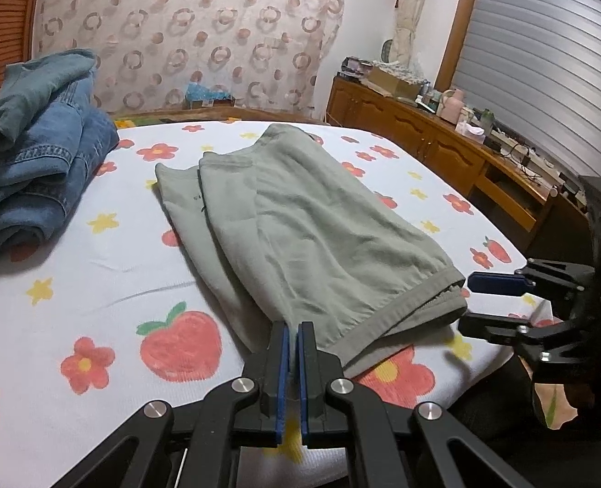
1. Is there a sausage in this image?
No.
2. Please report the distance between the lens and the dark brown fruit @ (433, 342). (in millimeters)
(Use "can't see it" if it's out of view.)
can't see it
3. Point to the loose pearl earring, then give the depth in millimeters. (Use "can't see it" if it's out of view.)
can't see it
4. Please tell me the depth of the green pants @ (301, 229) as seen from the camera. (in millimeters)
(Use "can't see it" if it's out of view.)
Approx. 215 mm.
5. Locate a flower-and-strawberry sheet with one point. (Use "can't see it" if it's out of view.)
(71, 284)
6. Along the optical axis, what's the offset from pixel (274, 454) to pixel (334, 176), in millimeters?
Approx. 179 mm.
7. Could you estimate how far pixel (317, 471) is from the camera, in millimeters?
Approx. 101 mm.
